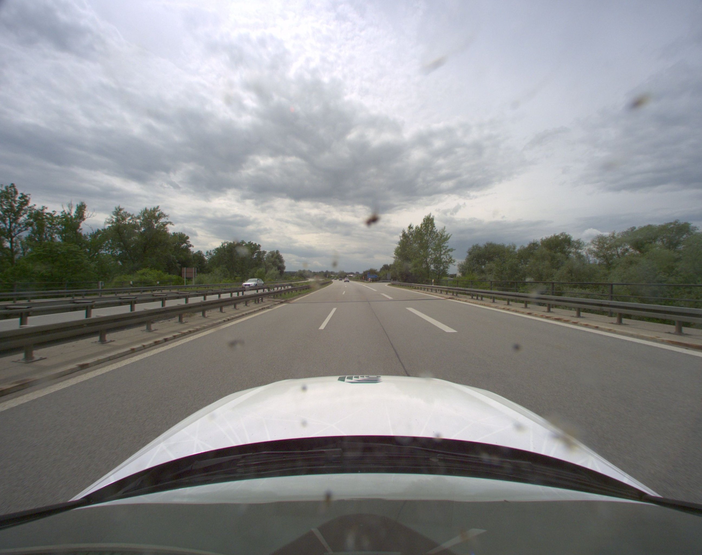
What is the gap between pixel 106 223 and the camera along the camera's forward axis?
186 ft

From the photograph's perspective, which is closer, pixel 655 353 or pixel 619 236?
pixel 655 353

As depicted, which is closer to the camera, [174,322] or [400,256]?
[174,322]

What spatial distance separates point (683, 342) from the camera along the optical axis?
529 centimetres

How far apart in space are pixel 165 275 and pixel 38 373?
120 feet

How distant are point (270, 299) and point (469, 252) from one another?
211ft

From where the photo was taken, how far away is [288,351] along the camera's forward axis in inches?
223

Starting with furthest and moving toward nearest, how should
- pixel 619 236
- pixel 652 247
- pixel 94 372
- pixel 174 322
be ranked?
pixel 619 236 > pixel 652 247 > pixel 174 322 > pixel 94 372

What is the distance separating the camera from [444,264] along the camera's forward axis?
127ft

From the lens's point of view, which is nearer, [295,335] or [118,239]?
[295,335]

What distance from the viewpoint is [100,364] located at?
506 centimetres

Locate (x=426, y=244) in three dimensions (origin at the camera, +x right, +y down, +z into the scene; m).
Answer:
(11.37, -4.95, 42.32)

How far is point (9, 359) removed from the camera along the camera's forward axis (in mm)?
4646

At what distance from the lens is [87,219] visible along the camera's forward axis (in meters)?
54.6

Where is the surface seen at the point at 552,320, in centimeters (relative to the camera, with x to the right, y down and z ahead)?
(630, 142, 841)

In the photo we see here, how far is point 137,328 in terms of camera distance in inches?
300

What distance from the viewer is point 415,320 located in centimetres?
944

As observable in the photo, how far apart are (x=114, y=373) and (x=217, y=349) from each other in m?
1.76

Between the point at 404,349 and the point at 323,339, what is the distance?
221 cm

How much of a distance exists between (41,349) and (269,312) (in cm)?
808

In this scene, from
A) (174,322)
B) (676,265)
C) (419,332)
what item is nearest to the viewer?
(419,332)

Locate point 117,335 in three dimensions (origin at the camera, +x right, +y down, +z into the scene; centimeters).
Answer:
(-607, 150, 667)

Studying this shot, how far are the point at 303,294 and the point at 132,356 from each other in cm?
2101
